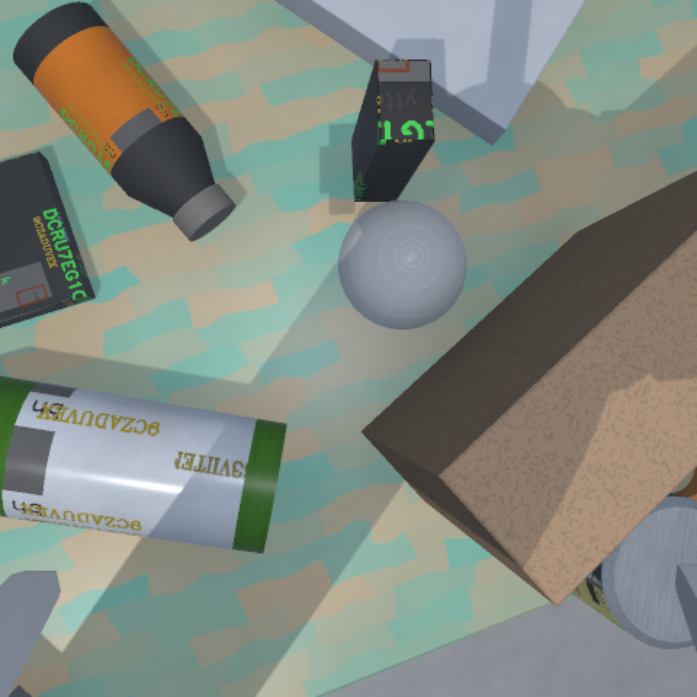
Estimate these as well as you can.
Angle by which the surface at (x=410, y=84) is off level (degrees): 0
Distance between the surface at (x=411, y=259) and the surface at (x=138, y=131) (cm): 14.5
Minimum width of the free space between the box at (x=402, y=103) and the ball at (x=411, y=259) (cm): 0.7
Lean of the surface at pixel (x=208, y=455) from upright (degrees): 65
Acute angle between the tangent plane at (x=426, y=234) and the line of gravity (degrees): 66
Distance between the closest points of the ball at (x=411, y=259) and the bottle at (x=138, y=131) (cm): 5.8
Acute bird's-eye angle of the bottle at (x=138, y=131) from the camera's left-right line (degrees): 50
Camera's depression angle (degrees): 85
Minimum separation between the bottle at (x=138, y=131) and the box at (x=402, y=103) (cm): 6.3
